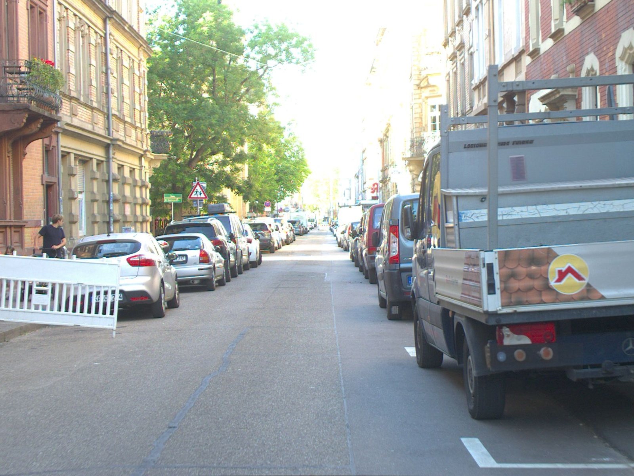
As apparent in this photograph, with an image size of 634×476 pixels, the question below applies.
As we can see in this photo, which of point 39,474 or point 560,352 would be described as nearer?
point 39,474

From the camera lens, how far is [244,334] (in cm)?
1759

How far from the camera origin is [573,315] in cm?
896

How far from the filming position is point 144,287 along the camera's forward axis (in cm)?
2203

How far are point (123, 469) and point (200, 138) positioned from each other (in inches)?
2416

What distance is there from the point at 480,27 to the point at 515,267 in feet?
122

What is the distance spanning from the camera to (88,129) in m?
38.4

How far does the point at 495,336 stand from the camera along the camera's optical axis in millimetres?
9798

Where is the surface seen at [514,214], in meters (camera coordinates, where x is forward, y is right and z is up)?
(10.89, 1.58, 0.18)

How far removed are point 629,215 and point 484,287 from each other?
214cm

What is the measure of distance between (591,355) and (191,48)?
58.0 metres

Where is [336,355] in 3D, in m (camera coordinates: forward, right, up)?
(15.03, 0.22, -1.29)

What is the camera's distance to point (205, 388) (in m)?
12.1

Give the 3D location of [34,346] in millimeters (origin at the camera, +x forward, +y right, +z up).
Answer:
(17409, -3631, -1377)

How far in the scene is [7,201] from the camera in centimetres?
2910

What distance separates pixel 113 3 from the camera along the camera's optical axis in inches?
1664

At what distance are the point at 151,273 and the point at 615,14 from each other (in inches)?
359

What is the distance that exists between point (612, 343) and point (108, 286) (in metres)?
10.6

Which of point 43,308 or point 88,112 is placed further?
point 88,112

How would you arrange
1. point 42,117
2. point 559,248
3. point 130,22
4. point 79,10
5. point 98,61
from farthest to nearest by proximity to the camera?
point 130,22, point 98,61, point 79,10, point 42,117, point 559,248

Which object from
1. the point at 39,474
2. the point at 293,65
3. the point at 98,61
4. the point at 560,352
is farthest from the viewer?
the point at 293,65

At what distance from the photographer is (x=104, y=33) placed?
4178 cm
